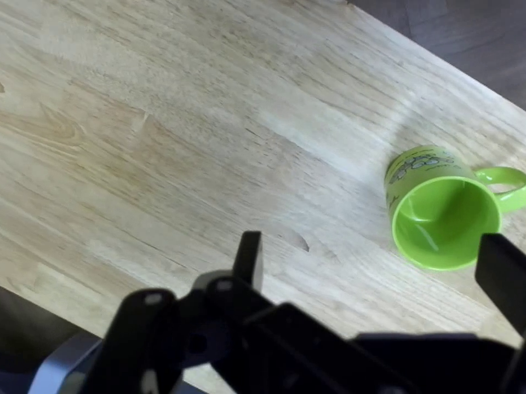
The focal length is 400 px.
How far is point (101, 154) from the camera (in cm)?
44.2
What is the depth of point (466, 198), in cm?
39.0
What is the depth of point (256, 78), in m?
0.392
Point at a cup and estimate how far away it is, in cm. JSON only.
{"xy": [444, 206], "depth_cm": 40.6}
